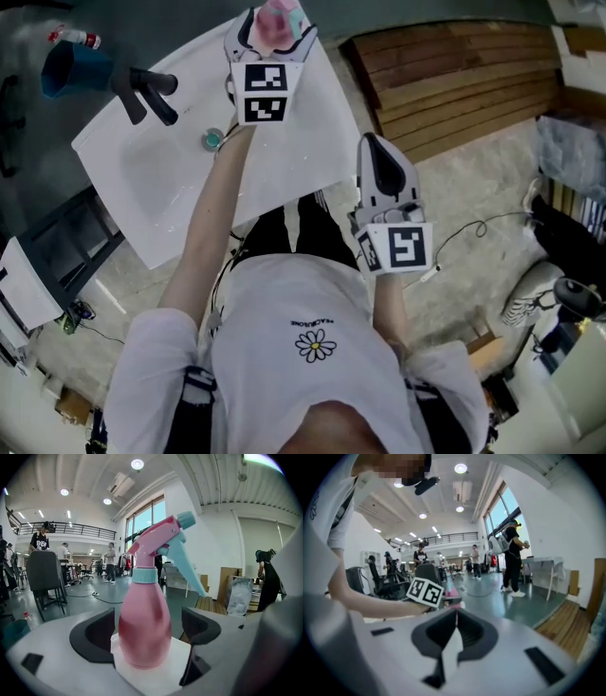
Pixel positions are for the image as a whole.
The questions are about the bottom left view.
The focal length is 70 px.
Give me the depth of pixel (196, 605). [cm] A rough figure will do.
129cm, roughly.
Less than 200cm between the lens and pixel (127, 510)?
no
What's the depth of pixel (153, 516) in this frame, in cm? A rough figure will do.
The depth is 309cm.
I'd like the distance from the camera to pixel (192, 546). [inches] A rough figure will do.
Pixel (192, 546) sits about 77in away.
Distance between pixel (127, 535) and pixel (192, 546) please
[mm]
4551mm
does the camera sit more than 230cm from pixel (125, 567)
yes
